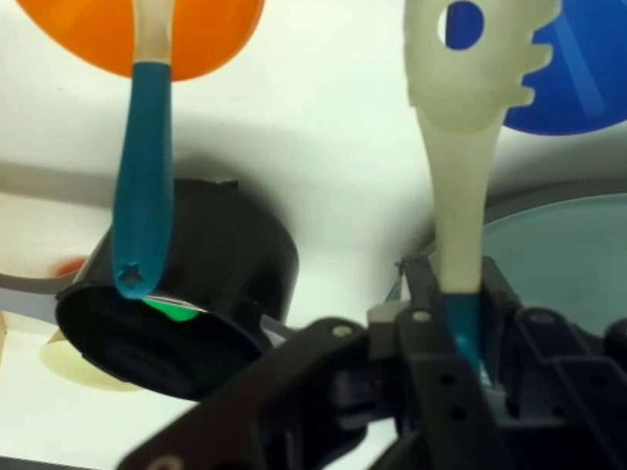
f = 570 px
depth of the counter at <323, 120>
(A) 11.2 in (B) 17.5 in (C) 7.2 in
A
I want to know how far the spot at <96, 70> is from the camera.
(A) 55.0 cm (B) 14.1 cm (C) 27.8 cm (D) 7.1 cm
C
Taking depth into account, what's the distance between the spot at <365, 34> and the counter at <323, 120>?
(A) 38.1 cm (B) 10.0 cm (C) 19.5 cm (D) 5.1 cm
D
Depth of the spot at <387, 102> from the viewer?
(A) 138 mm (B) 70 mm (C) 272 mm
C
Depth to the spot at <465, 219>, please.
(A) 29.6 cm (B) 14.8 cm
B
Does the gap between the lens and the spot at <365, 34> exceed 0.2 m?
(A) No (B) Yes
B
